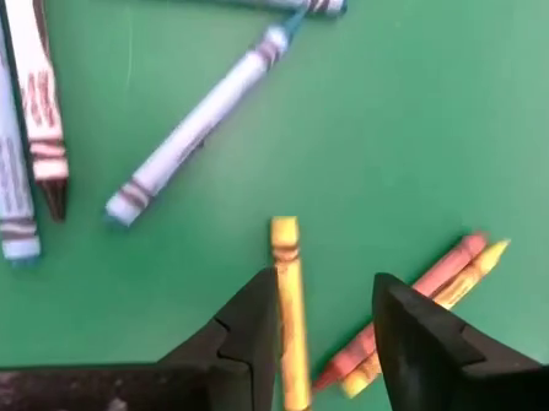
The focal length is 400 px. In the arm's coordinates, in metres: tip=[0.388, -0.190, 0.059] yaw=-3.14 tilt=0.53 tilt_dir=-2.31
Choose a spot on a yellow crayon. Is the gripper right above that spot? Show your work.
Yellow crayon: pixel (297, 391)
Going straight down, the gripper lands at: (299, 280)
Offset right in the image: about 0.000 m
Offset up in the image: about -0.036 m
Image right, in the arm's axes = (cos(yaw), sin(yaw)) = (cos(-3.14), sin(-3.14)) = (-1.000, -0.002)
Image up, in the arm's axes = (-sin(yaw), cos(yaw)) = (0.002, -1.000)
Move = offset right * image right + offset up * image up = 0.000 * (-1.000, -0.002) + (-0.036) * (0.002, -1.000) = (0.000, 0.036) m
Goal = tip + move = (0.388, -0.190) + (0.000, 0.036) = (0.388, -0.154) m
Distance to move = sqrt(0.000^2 + 0.036^2) = 0.036 m
Lined up (within 0.02 m)? 0.036 >= 0.02, so no
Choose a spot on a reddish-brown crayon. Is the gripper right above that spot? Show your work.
Reddish-brown crayon: pixel (466, 250)
Going straight down, the gripper lands at: (299, 280)
Offset right in the image: about 0.062 m
Offset up in the image: about 0.009 m
Image right, in the arm's axes = (cos(yaw), sin(yaw)) = (cos(-3.14), sin(-3.14)) = (-1.000, -0.002)
Image up, in the arm's axes = (-sin(yaw), cos(yaw)) = (0.002, -1.000)
Move = offset right * image right + offset up * image up = 0.062 * (-1.000, -0.002) + 0.009 * (0.002, -1.000) = (-0.062, -0.009) m
Goal = tip + move = (0.388, -0.190) + (-0.062, -0.009) = (0.326, -0.199) m
Distance to move = sqrt((-0.062)^2 + (-0.009)^2) = 0.063 m
Lined up (within 0.02 m)? 0.063 >= 0.02, so no
